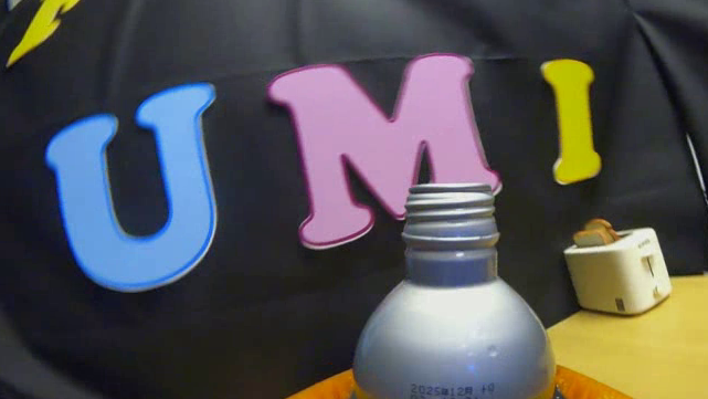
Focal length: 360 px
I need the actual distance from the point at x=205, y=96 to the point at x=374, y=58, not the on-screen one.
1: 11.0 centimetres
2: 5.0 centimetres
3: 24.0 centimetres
3: 24.0 centimetres
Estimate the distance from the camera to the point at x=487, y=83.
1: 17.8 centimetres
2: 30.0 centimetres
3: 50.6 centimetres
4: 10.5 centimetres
3: 50.6 centimetres
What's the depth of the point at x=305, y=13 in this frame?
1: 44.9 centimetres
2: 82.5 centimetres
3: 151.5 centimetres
1: 44.9 centimetres
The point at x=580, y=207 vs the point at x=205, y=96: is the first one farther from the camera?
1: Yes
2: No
1: Yes
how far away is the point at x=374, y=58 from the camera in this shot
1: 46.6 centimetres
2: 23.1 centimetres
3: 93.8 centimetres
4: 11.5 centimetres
1: 46.6 centimetres
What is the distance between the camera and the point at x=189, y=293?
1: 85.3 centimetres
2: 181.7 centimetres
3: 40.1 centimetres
3: 40.1 centimetres
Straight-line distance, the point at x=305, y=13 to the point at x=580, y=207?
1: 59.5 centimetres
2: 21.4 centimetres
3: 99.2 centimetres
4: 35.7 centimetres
1: 59.5 centimetres
